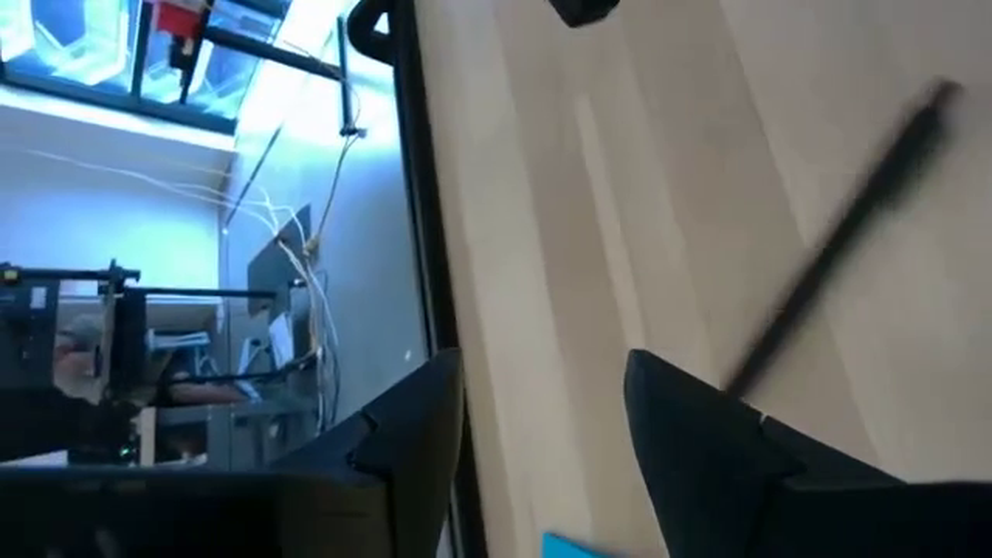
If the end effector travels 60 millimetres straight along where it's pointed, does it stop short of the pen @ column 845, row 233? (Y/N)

Y.

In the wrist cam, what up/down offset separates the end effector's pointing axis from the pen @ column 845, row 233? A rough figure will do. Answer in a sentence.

In the gripper frame, the vertical correction needed to align with the pen @ column 845, row 233 is 9 millimetres up.

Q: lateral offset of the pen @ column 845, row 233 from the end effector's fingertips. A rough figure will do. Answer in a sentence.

The left/right gap between the gripper fingers and the pen @ column 845, row 233 measures 119 millimetres right.

